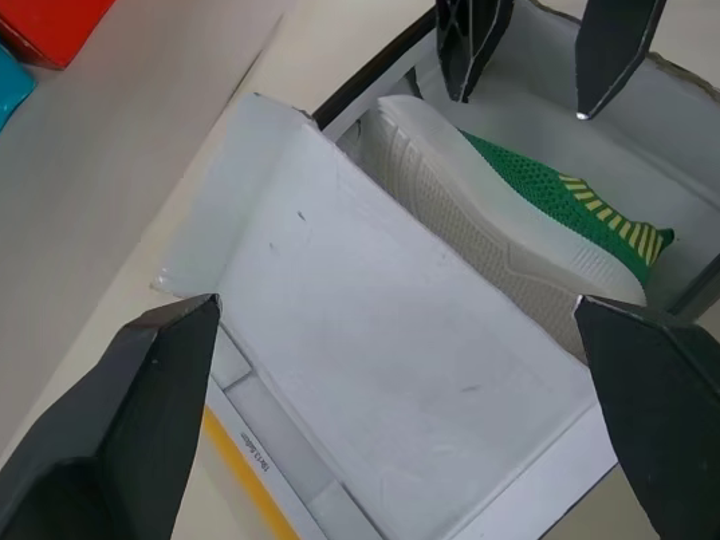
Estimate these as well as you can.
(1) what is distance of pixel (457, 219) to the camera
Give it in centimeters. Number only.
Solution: 19.9
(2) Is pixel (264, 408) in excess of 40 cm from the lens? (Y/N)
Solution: N
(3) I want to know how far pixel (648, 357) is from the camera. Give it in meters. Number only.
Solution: 0.078
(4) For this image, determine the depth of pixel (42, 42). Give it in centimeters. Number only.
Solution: 41.2
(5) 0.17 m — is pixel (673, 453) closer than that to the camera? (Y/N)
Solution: Y
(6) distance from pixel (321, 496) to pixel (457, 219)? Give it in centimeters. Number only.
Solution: 12.0
